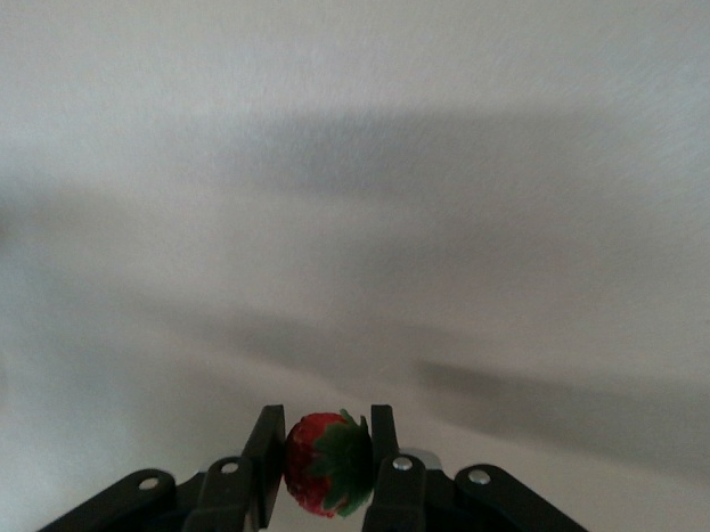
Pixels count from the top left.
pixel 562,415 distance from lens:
179 millimeters
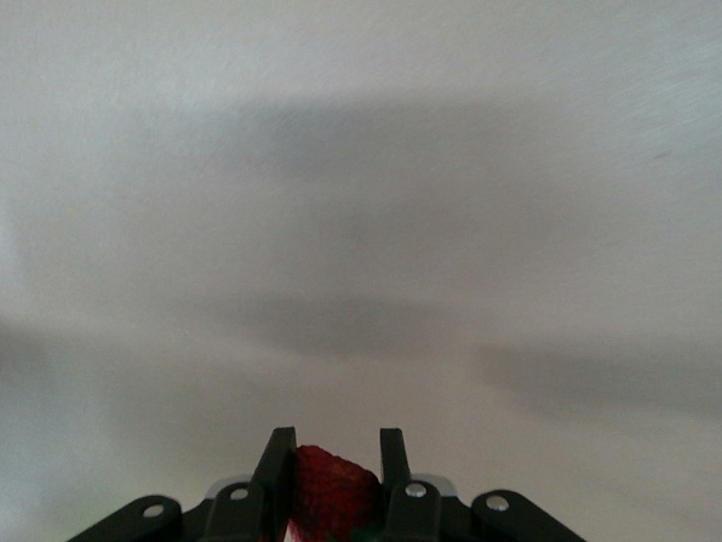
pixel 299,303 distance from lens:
262 millimeters
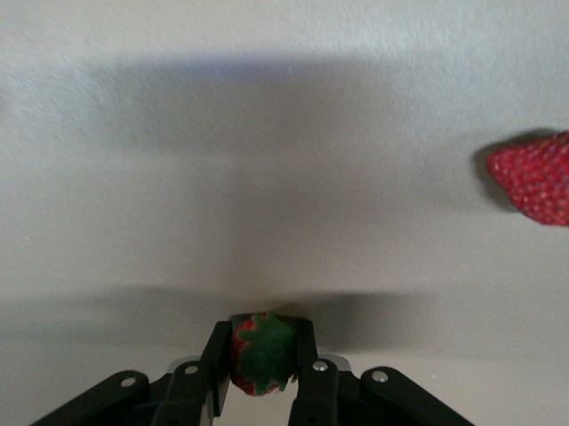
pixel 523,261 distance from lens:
135 millimeters
